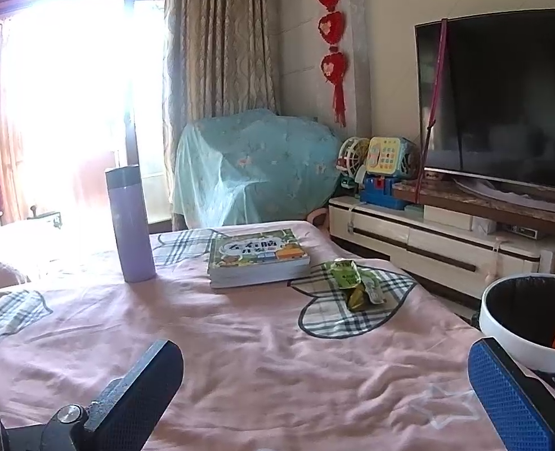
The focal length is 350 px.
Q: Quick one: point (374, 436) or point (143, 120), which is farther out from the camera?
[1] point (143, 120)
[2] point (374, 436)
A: [1]
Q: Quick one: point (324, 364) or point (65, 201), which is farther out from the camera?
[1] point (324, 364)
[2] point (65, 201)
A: [2]
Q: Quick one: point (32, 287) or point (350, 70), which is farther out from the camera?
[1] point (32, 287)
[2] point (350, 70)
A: [2]
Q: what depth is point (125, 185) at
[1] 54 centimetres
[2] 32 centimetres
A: [1]
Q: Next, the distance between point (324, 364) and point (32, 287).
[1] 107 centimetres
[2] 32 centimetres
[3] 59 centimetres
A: [3]
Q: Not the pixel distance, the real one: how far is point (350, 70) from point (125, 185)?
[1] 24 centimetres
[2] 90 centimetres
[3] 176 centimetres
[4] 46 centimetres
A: [3]
